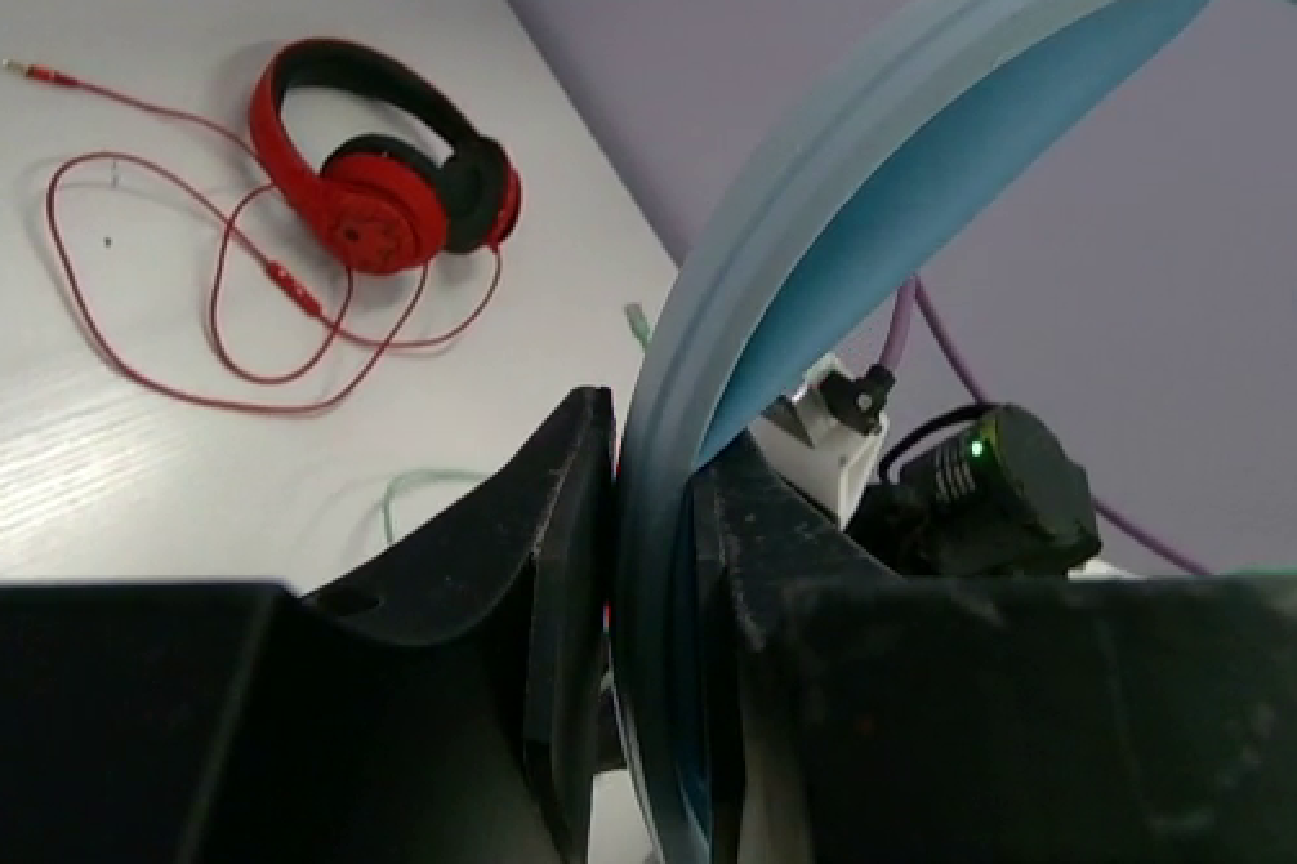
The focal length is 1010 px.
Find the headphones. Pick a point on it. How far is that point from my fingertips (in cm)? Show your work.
Where the fingertips would meet: pixel (650, 411), depth ≈ 14.9 cm
Headphones: pixel (382, 207), depth ≈ 60.9 cm
Forward = object depth - fingertip depth = 60.9 - 14.9 = 46.0 cm
Right of the fingertips ≈ -18.0 cm
Down from the fingertips ≈ -7.3 cm
Total distance = sqrt(forward^2 + right^2 + down^2) = sqrt(46.0^2 + (-18.0)^2 + (-7.3)^2) = 49.9 cm
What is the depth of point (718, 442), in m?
0.114
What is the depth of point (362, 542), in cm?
57.2
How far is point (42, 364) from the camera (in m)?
0.492
